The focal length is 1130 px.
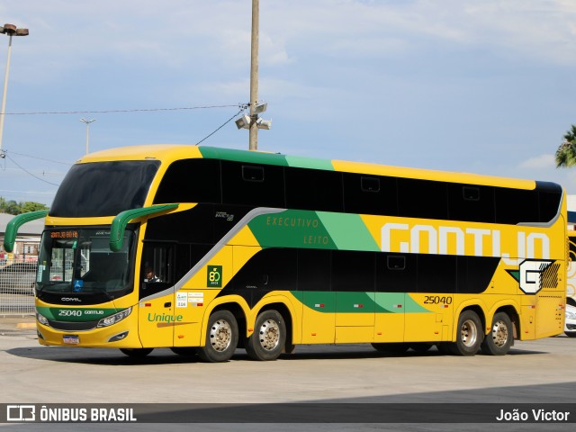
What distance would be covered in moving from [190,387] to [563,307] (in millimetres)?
15070

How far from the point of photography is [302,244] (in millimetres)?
23391

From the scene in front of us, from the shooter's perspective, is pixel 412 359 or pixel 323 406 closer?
pixel 323 406

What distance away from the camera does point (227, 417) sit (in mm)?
12711

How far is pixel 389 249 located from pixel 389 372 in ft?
14.8

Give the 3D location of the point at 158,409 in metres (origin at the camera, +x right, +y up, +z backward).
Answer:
(-1.53, -2.28, -13.40)

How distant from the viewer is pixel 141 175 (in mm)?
20984

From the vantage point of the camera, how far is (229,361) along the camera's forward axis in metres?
22.7

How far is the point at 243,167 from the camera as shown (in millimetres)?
22422

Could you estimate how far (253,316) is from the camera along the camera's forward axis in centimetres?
2253

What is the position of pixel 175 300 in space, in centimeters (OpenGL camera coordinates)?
(-212, -158, -2125)

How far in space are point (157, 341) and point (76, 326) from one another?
152 centimetres

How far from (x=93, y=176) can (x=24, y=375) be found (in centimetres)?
492

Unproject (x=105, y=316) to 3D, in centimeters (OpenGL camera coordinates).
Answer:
(-331, -182, -2058)

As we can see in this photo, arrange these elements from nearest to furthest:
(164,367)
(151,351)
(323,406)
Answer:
(323,406)
(164,367)
(151,351)

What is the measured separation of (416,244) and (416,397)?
9.88 m

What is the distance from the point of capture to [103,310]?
20.6 m

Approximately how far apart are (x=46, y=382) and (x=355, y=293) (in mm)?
9200

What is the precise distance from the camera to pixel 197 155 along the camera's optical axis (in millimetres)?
21578

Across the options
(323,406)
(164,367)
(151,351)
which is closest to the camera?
(323,406)

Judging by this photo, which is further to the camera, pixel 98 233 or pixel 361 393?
pixel 98 233

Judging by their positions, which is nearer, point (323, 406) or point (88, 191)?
point (323, 406)

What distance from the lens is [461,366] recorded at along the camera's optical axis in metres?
23.0
